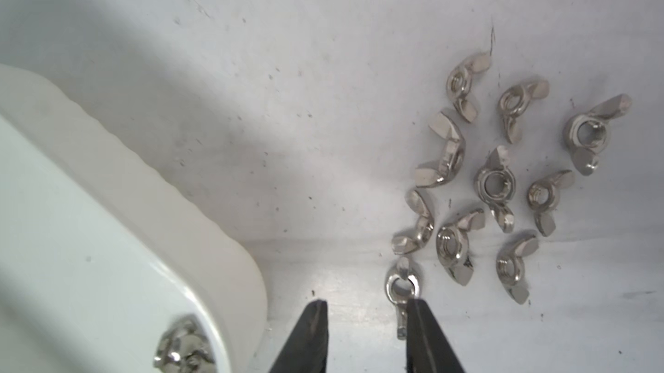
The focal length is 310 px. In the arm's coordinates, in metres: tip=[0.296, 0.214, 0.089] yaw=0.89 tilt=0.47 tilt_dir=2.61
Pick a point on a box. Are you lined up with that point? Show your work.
Box: at (56, 223)
Going straight down, the gripper lands at: (381, 240)
Gap right in the picture: about -0.194 m
Gap up in the picture: about 0.004 m
Picture right, in the arm's axes = (cos(yaw), sin(yaw)) = (cos(0.89), sin(0.89)) = (0.629, 0.777)
Picture up, in the arm's axes = (-sin(yaw), cos(yaw)) = (-0.777, 0.629)
Move = gap right * picture right + gap up * picture up = -0.194 * (0.629, 0.777) + 0.004 * (-0.777, 0.629) = (-0.125, -0.148) m
Target = tip + move = (0.296, 0.214) + (-0.125, -0.148) = (0.171, 0.066) m
Length of the move = sqrt((-0.125)^2 + (-0.148)^2) = 0.194 m
Lined up (within 0.02 m)? 0.194 >= 0.02, so no
